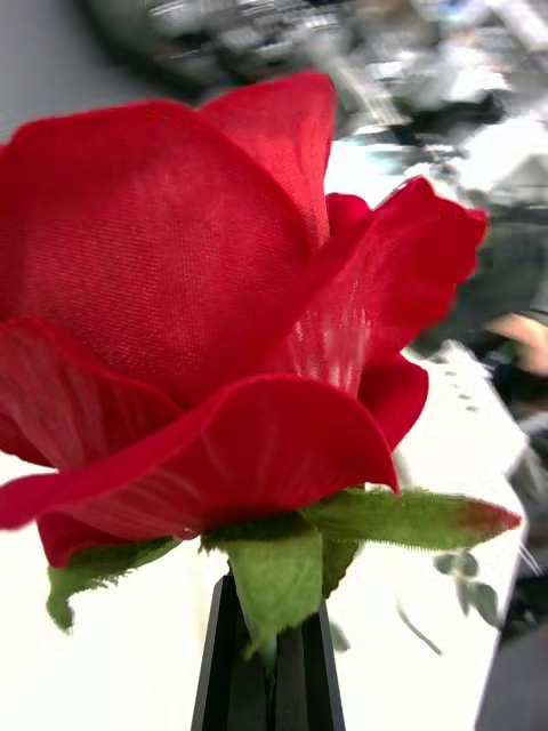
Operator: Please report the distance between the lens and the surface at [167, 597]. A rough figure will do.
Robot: 13 inches.
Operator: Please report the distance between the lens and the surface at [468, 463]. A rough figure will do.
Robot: 31 inches.
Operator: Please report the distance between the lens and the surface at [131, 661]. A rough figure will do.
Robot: 12 inches.
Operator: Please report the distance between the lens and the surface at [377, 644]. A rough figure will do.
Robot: 18 inches.
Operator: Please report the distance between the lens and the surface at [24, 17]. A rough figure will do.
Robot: 78 inches.
